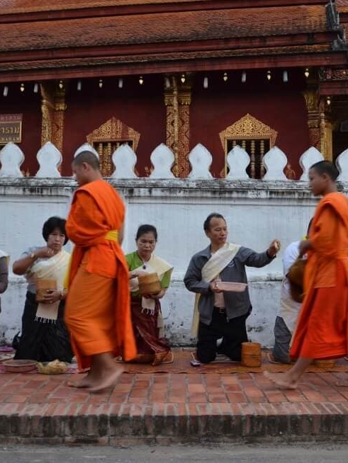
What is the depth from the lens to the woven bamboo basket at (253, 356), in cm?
457.4
